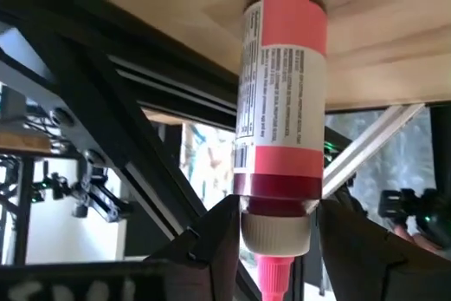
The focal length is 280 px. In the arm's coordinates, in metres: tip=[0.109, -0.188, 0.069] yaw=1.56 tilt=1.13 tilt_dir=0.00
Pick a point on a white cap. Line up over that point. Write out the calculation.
White cap: at (274, 233)
Where the gripper would land: (282, 207)
Error right in the image ≈ -0.004 m
Error up in the image ≈ 0.009 m (as if seen from straight overhead; perspective puts the point's pixel below the landing spot)
Image right, in the arm's axes = (cos(yaw), sin(yaw)) = (cos(1.56), sin(1.56)) = (0.011, 1.000)
Image up, in the arm's axes = (-sin(yaw), cos(yaw)) = (-1.000, 0.011)
Move = error right × image right + error up × image up = -0.004 × (0.011, 1.000) + 0.009 × (-1.000, 0.011) = (-0.009, -0.004) m
Target = tip + move = (0.109, -0.188) + (-0.009, -0.004) = (0.100, -0.192) m
Length of the move = √((-0.009)² + (-0.004)²) = 0.010 m
Already lined up (within 0.02 m)? 0.010 < 0.02, so yes
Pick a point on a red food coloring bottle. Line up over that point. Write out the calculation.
Red food coloring bottle: at (285, 95)
Where the gripper would land: (282, 207)
Error right in the image ≈ 0.001 m
Error up in the image ≈ 0.011 m
Image right, in the arm's axes = (cos(yaw), sin(yaw)) = (cos(1.56), sin(1.56)) = (0.011, 1.000)
Image up, in the arm's axes = (-sin(yaw), cos(yaw)) = (-1.000, 0.011)
Move = error right × image right + error up × image up = 0.001 × (0.011, 1.000) + 0.011 × (-1.000, 0.011) = (-0.011, 0.001) m
Target = tip + move = (0.109, -0.188) + (-0.011, 0.001) = (0.098, -0.187) m
Length of the move = √((-0.011)² + 0.001²) = 0.011 m
Already lined up (within 0.02 m)? 0.011 < 0.02, so yes
